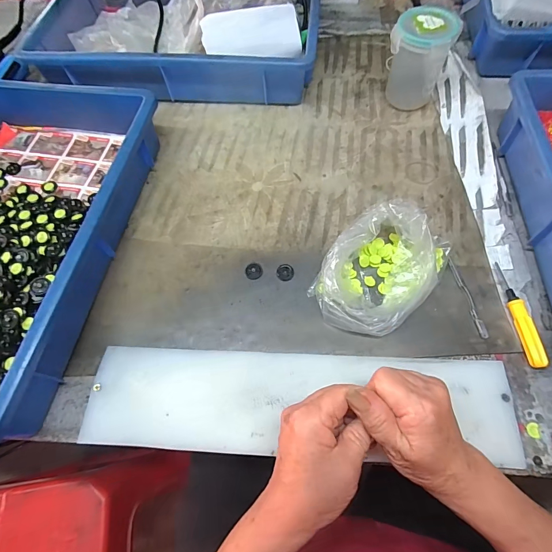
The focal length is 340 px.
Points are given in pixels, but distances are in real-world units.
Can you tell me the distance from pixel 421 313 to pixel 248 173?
0.29 metres

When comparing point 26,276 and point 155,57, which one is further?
point 155,57

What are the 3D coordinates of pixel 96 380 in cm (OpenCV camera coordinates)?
(-18.2, 10.6, 34.3)

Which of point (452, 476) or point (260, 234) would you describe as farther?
point (260, 234)

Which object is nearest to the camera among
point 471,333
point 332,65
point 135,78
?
point 471,333

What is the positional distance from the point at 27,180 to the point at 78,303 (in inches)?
9.47

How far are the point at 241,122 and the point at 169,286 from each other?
27.8cm

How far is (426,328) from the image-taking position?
35.8 centimetres

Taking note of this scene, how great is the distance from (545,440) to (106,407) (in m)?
0.41

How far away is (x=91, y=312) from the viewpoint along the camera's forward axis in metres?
0.38

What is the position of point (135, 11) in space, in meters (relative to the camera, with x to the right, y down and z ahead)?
(-0.235, -0.443, 0.566)

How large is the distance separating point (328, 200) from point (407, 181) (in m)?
0.11

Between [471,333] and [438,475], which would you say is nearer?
[438,475]

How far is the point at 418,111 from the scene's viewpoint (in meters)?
0.50

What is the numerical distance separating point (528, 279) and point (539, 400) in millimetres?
131

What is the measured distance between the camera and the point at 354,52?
1.848ft

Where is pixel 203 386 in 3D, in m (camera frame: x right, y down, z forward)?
(-0.073, 0.110, 0.338)

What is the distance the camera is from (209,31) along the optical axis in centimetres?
47.1

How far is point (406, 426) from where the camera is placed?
0.24 metres

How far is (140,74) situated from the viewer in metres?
0.48

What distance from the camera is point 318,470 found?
0.729ft

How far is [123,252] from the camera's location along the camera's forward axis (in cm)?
41.9

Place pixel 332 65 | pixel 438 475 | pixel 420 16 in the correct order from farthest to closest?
1. pixel 332 65
2. pixel 420 16
3. pixel 438 475
